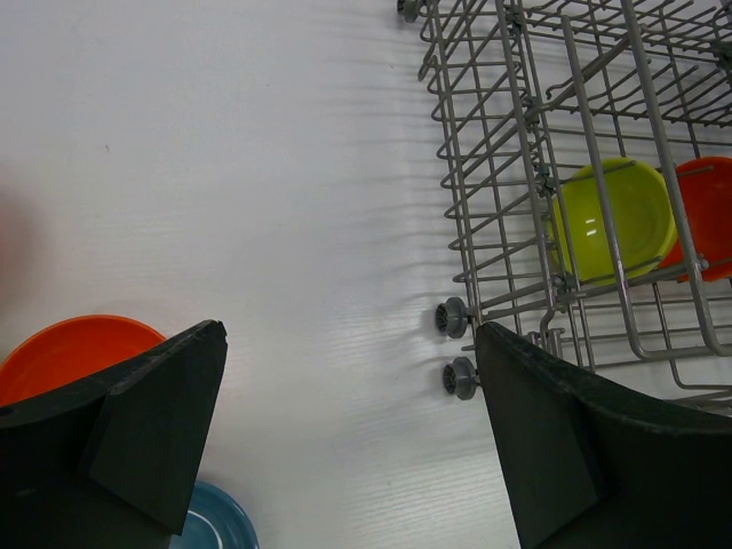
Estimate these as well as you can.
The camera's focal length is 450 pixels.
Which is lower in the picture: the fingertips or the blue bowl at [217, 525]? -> the blue bowl at [217, 525]
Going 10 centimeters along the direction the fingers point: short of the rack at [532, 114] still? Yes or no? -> yes
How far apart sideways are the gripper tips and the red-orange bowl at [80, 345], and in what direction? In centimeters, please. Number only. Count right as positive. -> -18
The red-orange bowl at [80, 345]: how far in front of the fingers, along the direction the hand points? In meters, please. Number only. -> 0.07
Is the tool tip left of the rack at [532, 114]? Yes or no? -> yes
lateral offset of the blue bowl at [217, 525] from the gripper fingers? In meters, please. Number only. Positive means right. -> -0.10
